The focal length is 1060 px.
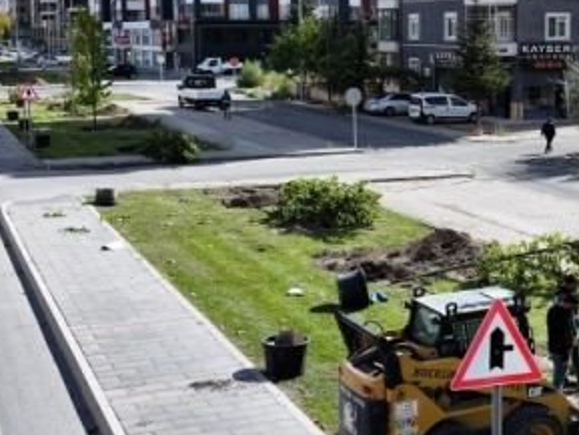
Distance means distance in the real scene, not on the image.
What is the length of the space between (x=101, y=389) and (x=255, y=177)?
22.5m

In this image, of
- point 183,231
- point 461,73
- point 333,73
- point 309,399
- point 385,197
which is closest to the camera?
point 309,399

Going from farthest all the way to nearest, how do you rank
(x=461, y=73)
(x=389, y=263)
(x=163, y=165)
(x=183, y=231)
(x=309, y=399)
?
(x=461, y=73) > (x=163, y=165) > (x=183, y=231) > (x=389, y=263) > (x=309, y=399)

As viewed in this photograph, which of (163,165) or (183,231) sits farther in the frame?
(163,165)

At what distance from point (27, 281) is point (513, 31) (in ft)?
137

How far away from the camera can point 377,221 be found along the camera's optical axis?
88.6 ft

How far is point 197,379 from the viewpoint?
47.6 ft

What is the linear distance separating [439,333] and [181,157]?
95.8 feet

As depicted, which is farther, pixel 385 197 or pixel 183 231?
pixel 385 197

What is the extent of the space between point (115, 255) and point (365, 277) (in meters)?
6.25

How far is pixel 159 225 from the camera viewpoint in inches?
1048

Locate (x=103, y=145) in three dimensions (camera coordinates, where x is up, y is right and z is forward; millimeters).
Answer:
(2925, -7404, 44207)

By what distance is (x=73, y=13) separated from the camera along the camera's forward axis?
2118 inches

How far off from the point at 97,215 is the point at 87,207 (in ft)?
5.26

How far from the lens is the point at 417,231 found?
25768mm

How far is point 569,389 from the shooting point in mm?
13922

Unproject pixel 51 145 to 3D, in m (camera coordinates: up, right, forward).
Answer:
(2.91, -9.43, 44.24)

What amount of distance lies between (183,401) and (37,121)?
145 feet

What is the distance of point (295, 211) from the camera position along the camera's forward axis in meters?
26.6

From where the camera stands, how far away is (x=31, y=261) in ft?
73.3

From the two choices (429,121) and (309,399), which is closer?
(309,399)

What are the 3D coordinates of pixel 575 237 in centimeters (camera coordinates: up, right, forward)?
(-49, 675, 2460)

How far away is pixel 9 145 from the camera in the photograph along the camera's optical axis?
44924mm
